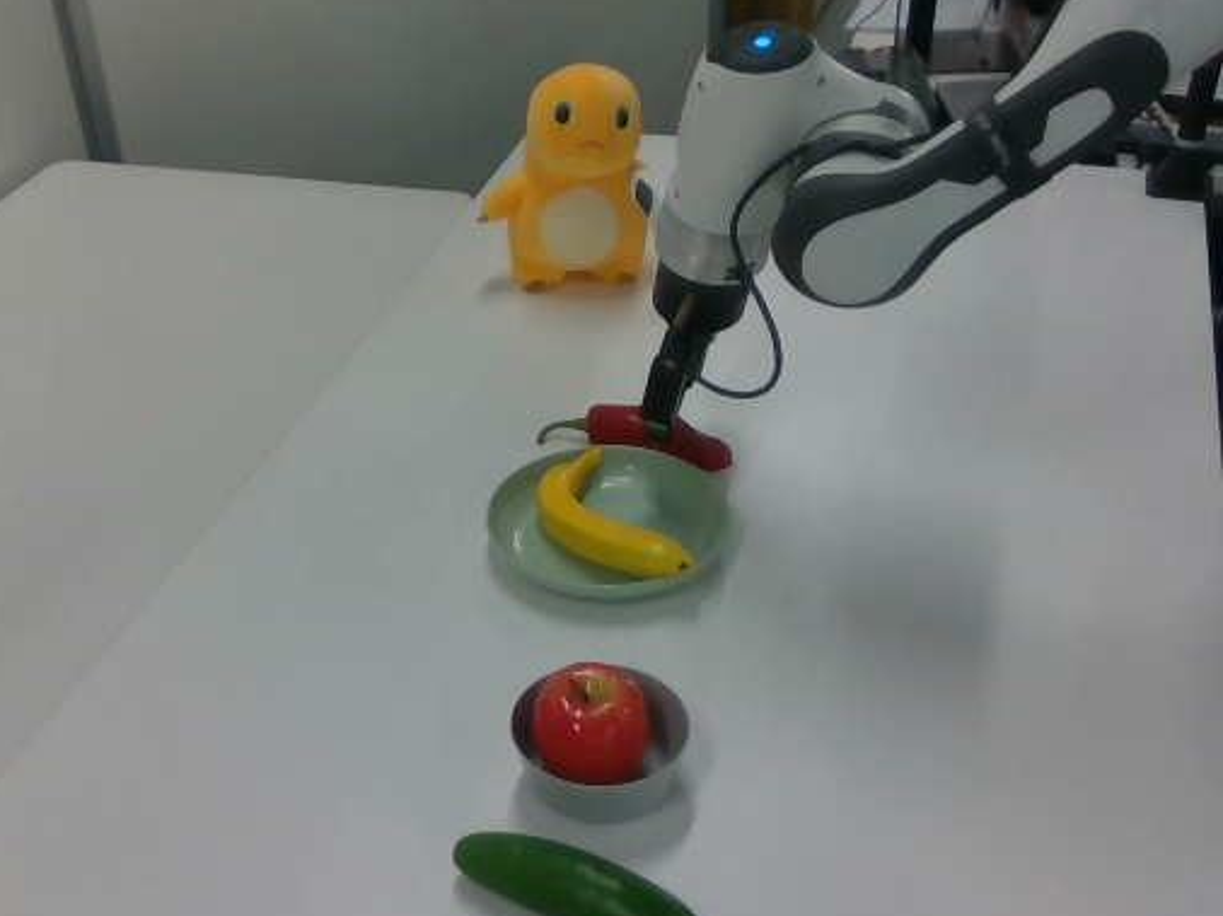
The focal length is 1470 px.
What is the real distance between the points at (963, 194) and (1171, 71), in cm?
13.5
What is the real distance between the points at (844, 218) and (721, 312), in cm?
19.7
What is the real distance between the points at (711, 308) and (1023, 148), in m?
0.283
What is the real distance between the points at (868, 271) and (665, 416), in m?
0.249
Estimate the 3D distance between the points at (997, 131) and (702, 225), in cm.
23.3
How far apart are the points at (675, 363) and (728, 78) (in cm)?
23.6
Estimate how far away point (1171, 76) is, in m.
0.892
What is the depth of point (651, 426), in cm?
122.4
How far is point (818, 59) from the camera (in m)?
1.006
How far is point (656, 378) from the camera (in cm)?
116.6
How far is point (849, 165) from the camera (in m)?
0.977
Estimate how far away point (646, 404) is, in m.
1.186
